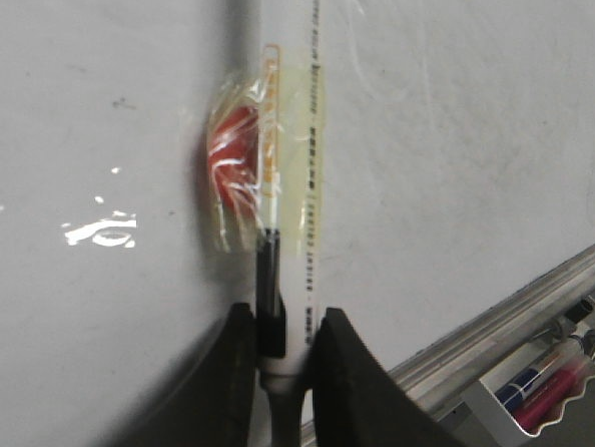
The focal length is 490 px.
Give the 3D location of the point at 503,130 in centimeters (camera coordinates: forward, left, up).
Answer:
(21.7, -9.0, 4.0)

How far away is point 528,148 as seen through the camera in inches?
9.07

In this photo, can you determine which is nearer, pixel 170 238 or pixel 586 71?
pixel 170 238

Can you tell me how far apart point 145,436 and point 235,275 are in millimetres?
69

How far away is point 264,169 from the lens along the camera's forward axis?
0.106 m

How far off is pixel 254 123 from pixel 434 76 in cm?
9.7

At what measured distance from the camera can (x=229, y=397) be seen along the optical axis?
3.04 inches

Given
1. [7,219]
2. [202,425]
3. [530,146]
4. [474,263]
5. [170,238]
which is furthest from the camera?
[530,146]

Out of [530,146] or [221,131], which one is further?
[530,146]

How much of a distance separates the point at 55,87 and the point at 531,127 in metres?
0.205

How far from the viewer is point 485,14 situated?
20.6cm

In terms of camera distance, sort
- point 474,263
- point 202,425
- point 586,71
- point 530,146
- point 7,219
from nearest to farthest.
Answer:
point 202,425, point 7,219, point 474,263, point 530,146, point 586,71

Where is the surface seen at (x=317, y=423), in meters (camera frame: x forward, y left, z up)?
(0.105, -0.004, -0.042)

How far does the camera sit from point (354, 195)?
0.527 feet

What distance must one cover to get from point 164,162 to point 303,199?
38 millimetres

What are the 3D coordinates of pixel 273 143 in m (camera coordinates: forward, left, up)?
(0.105, 0.005, 0.017)

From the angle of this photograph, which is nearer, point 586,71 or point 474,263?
point 474,263

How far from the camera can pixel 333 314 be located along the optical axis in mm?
110

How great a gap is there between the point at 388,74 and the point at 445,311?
9.1 centimetres

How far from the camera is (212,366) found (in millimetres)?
86

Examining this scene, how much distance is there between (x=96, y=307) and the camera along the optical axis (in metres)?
0.111

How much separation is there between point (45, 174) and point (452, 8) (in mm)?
161

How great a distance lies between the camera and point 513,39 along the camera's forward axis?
22.1 centimetres
